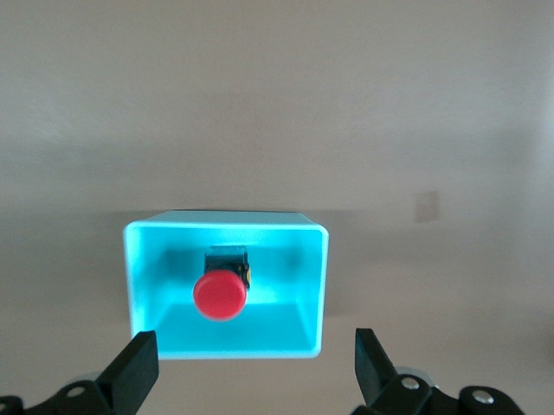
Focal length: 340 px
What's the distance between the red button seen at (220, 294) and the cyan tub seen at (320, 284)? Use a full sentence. From the red button seen at (220, 294) to the cyan tub seen at (320, 284) it is 3.0 in.
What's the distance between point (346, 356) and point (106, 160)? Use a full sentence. From point (346, 356) to point (106, 160) it is 12.2 in.
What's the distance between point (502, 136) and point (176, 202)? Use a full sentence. From point (502, 136) to point (176, 202) it is 12.2 in.
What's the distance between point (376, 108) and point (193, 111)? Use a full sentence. From point (376, 108) to point (193, 111) it is 6.4 in.
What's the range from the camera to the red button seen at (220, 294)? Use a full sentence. The red button seen at (220, 294) lies at roughly 9.7 in from the camera.
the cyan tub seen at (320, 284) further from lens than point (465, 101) No
